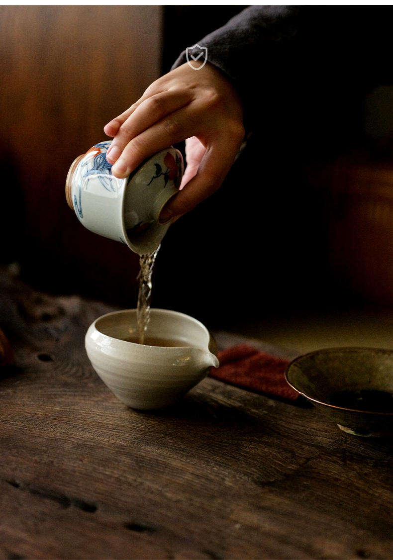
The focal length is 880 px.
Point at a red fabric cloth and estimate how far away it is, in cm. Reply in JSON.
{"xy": [253, 370], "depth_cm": 96.2}
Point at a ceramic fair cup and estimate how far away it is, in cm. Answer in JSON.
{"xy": [149, 362], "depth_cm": 81.6}
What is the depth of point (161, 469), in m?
0.764
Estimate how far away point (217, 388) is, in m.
0.927
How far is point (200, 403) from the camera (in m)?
0.887
